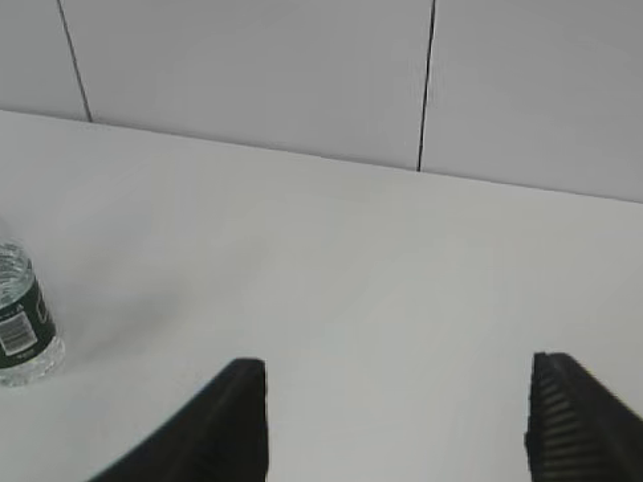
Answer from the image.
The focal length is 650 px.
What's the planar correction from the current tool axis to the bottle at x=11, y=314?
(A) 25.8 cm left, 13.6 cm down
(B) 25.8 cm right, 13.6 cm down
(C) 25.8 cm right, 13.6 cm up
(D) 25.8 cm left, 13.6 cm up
(A) 25.8 cm left, 13.6 cm down
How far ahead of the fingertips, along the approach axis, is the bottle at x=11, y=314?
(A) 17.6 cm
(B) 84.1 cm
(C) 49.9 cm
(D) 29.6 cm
(D) 29.6 cm
